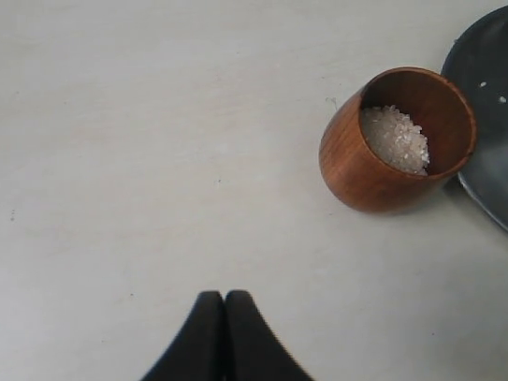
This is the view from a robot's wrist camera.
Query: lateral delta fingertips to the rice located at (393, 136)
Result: right: 10.8 centimeters
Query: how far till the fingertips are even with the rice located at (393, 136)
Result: about 18.5 centimeters
